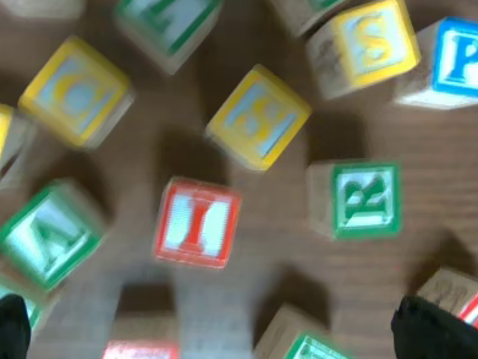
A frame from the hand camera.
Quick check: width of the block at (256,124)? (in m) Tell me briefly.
The block at (256,124): about 0.030 m.

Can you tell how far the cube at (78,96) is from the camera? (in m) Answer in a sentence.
It's roughly 0.152 m from the lens.

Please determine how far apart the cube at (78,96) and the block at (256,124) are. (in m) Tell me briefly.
Looks like 0.070 m.

